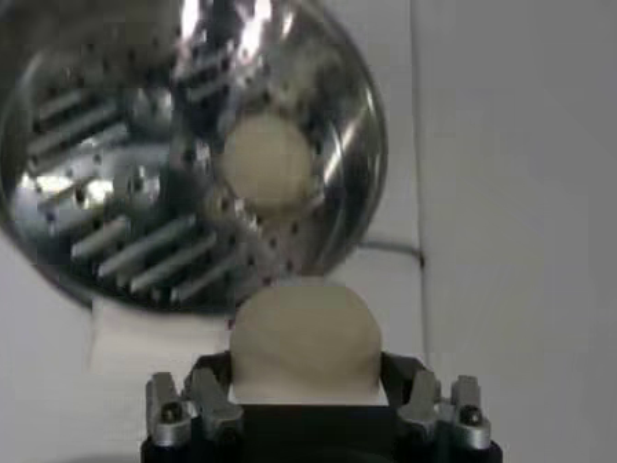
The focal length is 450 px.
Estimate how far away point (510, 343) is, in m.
0.436
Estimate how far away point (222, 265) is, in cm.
37.0
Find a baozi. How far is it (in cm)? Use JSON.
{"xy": [267, 160], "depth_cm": 36.4}
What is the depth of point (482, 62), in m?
0.537
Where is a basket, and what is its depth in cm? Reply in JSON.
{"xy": [102, 126], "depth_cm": 37.1}
